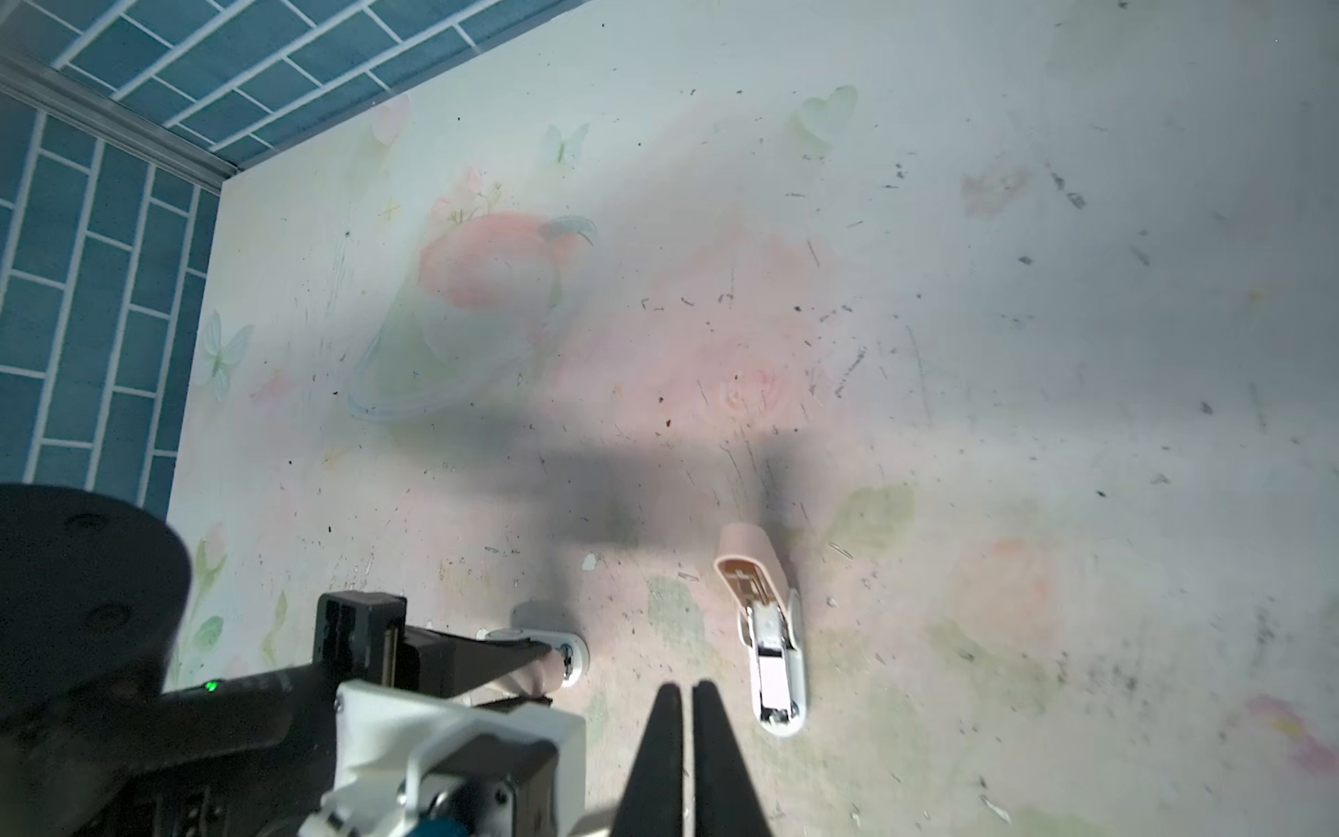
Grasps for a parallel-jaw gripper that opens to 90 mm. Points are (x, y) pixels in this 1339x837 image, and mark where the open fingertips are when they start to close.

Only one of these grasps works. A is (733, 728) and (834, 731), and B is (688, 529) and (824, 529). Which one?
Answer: B

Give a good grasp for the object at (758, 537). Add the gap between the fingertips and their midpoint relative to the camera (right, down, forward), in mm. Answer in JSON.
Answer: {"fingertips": [[756, 703], [758, 487]], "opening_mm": 88, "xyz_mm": [35, 65, 213]}

